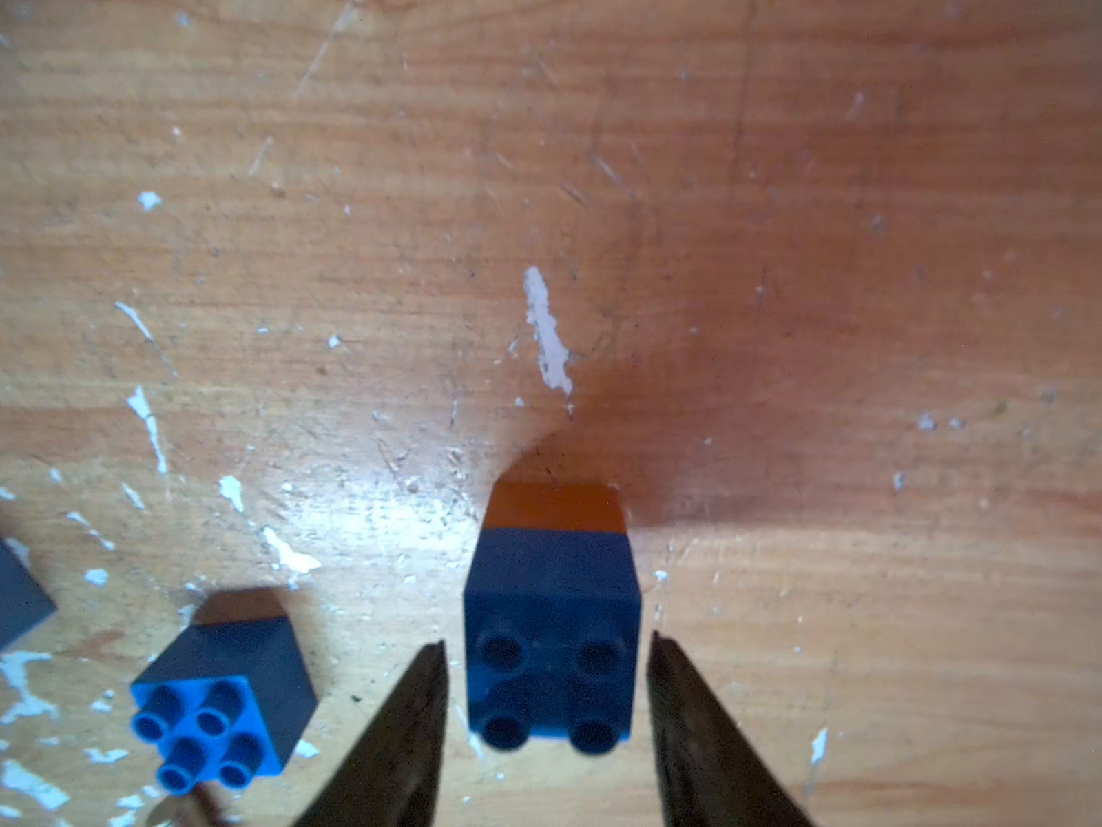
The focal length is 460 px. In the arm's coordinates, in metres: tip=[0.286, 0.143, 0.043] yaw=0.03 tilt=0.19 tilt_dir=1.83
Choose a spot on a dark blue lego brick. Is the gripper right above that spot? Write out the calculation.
Dark blue lego brick: pixel (552, 645)
Where the gripper would land: (551, 667)
Offset right in the picture: about 0.000 m
Offset up in the picture: about 0.013 m
Picture right, in the arm's axes = (cos(yaw), sin(yaw)) = (cos(0.03), sin(0.03)) = (1.000, 0.030)
Picture up, in the arm's axes = (-sin(yaw), cos(yaw)) = (-0.030, 1.000)
Move = offset right * picture right + offset up * picture up = 0.000 * (1.000, 0.030) + 0.013 * (-0.030, 1.000) = (0.000, 0.013) m
New position = tip + move = (0.286, 0.143) + (0.000, 0.013) = (0.286, 0.156) m
Distance to move = sqrt(0.000^2 + 0.013^2) = 0.013 m
Lined up (within 0.02 m)? 0.013 < 0.02, so yes
